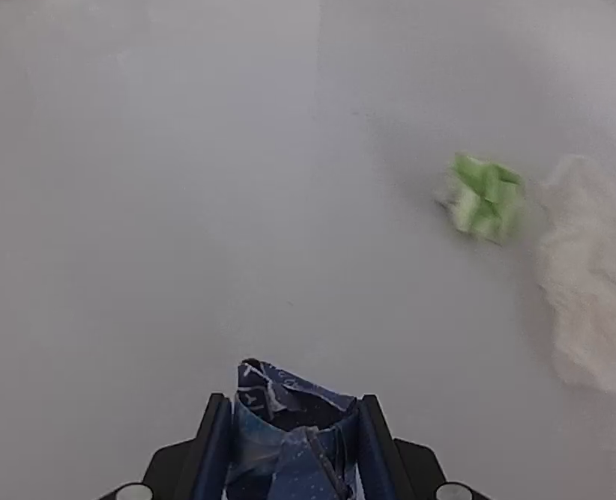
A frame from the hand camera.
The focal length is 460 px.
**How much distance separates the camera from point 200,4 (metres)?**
Roughly 0.279 metres from the viewpoint.

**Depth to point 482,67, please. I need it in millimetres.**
The camera is 265 millimetres from point 482,67.

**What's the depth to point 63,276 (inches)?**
Estimated at 7.4 inches.

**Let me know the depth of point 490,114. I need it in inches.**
I'd say 9.7 inches.

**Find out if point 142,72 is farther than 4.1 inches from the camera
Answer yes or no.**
yes

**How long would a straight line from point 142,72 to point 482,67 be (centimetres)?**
roughly 20.6 centimetres

